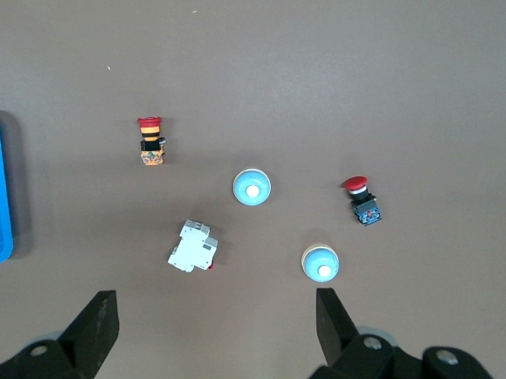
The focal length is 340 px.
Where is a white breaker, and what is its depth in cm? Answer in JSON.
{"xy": [194, 246], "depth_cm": 56.6}
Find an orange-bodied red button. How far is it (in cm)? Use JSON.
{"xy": [150, 141], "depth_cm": 54.4}
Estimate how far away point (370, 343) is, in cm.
10.3
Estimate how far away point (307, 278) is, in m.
0.61
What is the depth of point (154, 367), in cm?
64.7
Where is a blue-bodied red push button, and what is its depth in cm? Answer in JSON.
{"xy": [363, 200], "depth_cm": 56.1}
